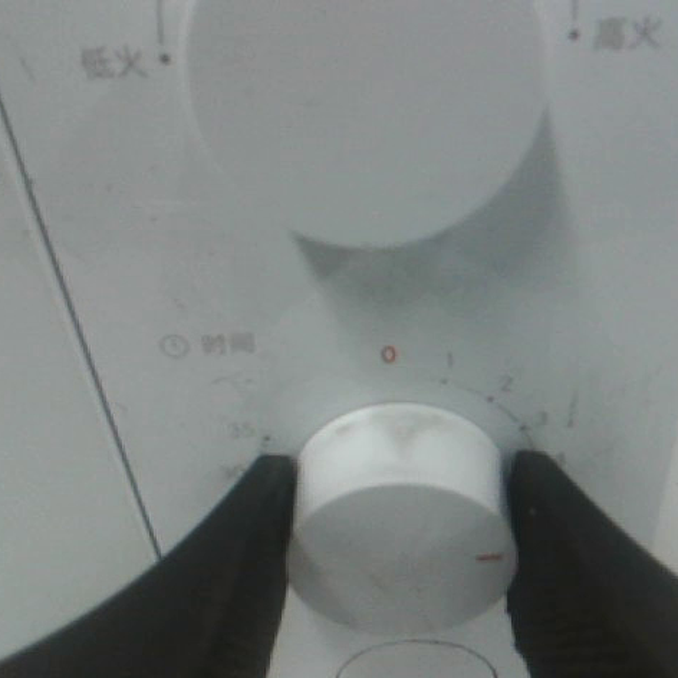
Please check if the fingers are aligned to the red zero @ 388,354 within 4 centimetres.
Yes

